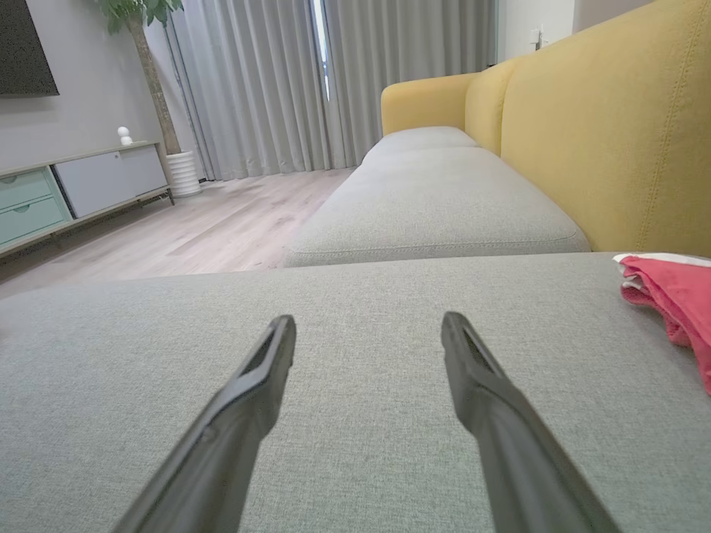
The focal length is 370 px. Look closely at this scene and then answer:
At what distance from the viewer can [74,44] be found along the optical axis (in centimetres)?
260.9

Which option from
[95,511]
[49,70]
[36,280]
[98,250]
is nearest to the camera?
[95,511]

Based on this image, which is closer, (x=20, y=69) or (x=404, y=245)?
(x=404, y=245)

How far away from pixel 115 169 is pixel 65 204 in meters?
0.47

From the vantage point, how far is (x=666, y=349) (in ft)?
0.83

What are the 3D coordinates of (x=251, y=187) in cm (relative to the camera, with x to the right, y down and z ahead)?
(-93.7, -70.5, 337.4)

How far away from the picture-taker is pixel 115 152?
248.0cm

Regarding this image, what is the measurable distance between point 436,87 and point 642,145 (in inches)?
92.06

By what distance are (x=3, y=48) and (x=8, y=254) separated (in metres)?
1.15

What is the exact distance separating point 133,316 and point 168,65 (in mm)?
4058

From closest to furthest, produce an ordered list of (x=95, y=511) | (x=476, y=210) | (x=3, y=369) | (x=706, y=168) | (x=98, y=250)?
(x=95, y=511), (x=3, y=369), (x=706, y=168), (x=476, y=210), (x=98, y=250)

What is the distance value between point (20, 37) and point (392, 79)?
2.63 m

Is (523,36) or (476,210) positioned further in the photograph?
(523,36)

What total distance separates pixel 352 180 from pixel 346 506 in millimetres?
1046

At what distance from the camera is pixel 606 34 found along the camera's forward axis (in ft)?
2.20

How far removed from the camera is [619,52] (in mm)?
591

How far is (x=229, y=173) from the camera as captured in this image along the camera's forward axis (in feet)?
13.03

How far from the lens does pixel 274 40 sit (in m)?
3.45

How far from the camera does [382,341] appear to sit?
295 millimetres

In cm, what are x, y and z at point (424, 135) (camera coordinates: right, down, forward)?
(39.8, -75.3, 215.3)

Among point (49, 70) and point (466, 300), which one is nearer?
point (466, 300)

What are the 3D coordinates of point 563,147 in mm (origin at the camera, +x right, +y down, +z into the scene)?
(447, -256, 791)

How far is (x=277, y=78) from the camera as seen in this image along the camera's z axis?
356.7 centimetres
